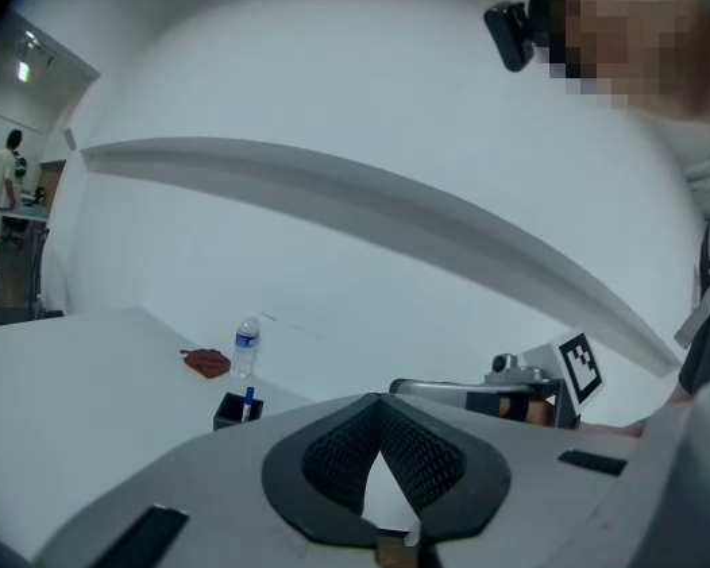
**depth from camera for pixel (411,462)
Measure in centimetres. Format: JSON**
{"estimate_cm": 6.9}

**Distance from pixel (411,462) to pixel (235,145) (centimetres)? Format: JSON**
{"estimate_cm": 80.2}

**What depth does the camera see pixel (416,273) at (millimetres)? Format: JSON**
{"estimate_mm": 586}

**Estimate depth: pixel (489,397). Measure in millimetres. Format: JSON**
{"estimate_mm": 119}

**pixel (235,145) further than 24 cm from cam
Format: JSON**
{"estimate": true}

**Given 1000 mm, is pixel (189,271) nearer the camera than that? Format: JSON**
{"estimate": true}

